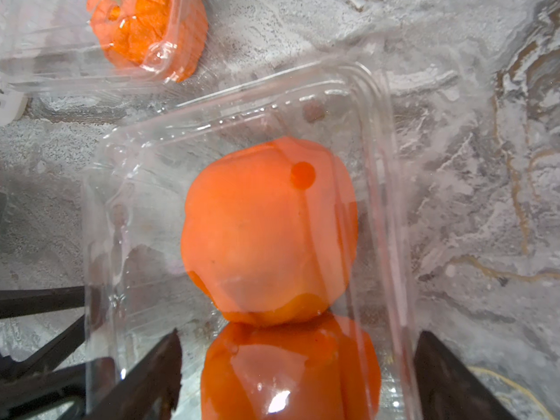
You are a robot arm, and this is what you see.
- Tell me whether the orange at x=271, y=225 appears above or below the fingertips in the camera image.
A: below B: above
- B: above
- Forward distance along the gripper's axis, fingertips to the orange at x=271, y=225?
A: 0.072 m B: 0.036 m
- B: 0.036 m
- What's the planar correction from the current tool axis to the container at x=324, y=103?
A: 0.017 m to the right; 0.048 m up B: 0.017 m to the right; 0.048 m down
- A: 0.017 m to the right; 0.048 m up
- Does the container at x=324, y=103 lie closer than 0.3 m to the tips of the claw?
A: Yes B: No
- A: Yes
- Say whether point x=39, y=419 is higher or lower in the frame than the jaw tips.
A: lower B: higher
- A: lower
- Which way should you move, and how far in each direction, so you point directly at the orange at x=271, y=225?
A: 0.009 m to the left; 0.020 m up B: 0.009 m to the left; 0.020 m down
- A: 0.009 m to the left; 0.020 m up
